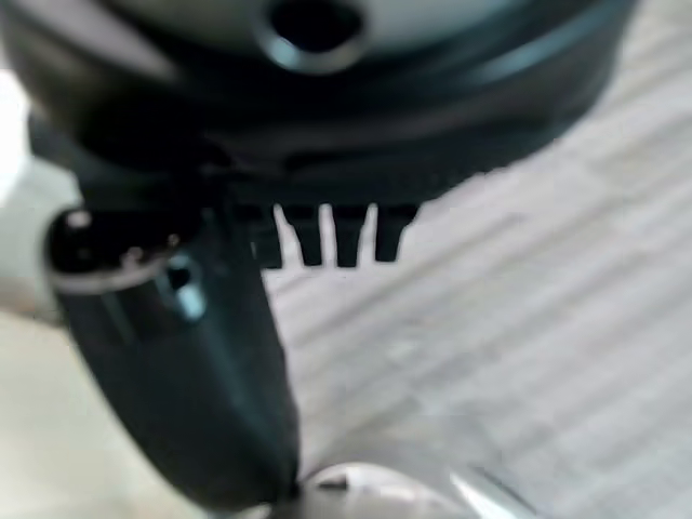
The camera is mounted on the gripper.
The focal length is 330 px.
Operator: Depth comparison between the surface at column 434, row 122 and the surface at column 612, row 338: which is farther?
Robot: The surface at column 612, row 338
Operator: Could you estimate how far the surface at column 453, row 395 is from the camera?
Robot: 0.574 m
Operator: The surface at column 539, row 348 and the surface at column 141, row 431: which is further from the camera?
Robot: The surface at column 539, row 348
